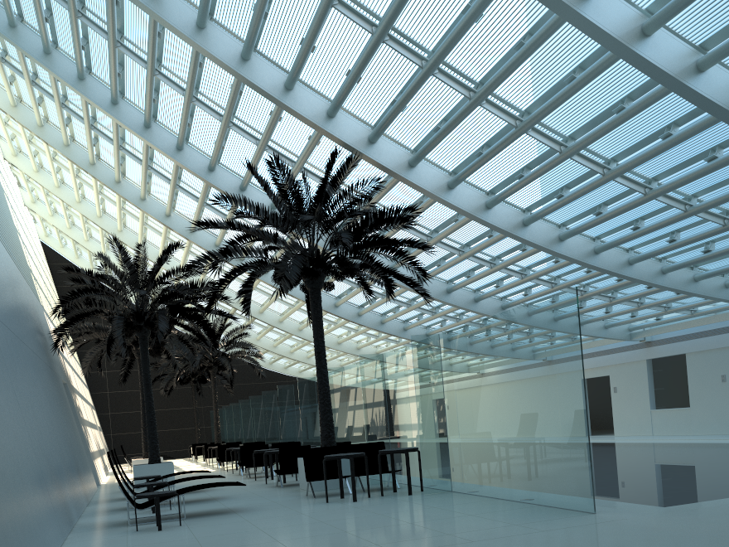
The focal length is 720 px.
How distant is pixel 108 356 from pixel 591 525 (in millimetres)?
16493

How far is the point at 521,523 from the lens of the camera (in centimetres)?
770

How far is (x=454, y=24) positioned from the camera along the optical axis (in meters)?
12.2

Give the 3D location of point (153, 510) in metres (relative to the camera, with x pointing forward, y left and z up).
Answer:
(12.08, 3.67, -4.06)

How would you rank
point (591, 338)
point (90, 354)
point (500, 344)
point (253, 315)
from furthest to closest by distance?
point (253, 315) > point (591, 338) > point (90, 354) > point (500, 344)

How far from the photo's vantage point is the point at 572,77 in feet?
38.8

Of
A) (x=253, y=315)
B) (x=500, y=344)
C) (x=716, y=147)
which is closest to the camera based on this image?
(x=500, y=344)

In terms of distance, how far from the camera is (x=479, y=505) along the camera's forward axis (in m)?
9.56

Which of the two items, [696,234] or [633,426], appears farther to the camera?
[633,426]

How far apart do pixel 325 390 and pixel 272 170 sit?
4.71 m

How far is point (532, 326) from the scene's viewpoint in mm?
9330

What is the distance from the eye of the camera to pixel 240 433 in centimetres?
3280

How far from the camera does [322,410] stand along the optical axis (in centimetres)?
1458

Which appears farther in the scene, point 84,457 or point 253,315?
point 253,315

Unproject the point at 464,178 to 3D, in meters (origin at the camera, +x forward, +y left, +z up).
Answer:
(15.41, -2.05, 1.89)

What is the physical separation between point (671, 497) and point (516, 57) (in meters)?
6.87

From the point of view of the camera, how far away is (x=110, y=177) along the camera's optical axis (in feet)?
85.2

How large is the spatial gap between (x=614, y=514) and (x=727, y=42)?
20.7ft

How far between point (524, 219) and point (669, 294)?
679 centimetres

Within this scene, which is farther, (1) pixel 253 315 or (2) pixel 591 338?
(1) pixel 253 315

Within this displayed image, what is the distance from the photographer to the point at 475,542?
22.2 feet

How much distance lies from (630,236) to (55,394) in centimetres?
1310

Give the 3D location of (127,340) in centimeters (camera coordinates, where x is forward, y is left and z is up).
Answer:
(2434, 791, -223)
